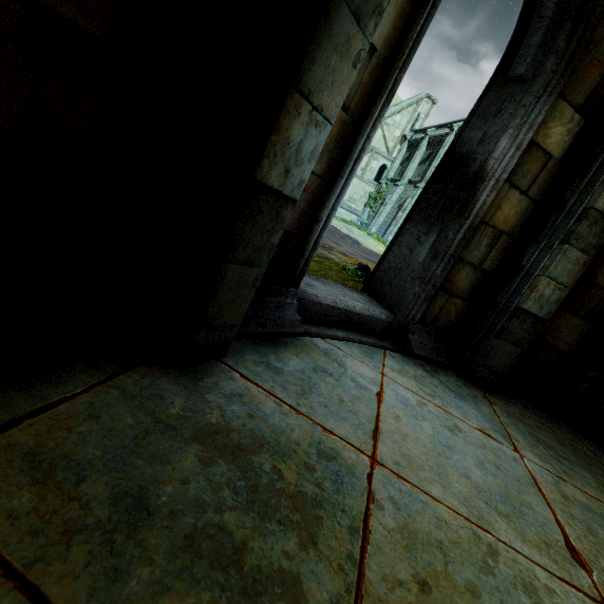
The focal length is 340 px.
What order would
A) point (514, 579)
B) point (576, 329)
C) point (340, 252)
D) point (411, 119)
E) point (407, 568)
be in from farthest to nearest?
point (411, 119)
point (340, 252)
point (576, 329)
point (514, 579)
point (407, 568)

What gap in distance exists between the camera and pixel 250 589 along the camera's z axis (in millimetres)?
915

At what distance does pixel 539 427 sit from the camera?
11.1 ft

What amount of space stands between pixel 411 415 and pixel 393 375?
542 mm

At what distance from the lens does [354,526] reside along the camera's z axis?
4.13 feet

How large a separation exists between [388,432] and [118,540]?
1459mm

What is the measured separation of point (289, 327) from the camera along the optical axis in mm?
2422

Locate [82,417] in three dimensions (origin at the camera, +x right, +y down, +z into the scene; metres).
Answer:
(-0.73, 0.39, 1.13)

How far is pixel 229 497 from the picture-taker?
1.12 metres

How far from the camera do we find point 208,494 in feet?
3.61

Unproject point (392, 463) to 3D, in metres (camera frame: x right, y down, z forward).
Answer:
(0.45, 0.80, 1.72)

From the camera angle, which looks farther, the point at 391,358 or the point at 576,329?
the point at 576,329

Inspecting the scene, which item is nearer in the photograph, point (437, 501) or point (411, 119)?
point (437, 501)

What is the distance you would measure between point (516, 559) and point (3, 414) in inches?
80.5

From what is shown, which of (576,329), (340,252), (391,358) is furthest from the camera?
(340,252)

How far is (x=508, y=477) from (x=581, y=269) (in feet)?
7.70

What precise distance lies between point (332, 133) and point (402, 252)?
1.98m

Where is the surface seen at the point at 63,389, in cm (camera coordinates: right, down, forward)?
(-84, 31, 120)

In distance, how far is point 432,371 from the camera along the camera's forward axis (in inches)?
135

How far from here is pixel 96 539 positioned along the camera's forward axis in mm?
851

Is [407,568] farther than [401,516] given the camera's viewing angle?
No

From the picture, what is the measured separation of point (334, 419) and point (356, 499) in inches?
18.7

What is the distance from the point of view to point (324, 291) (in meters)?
3.18
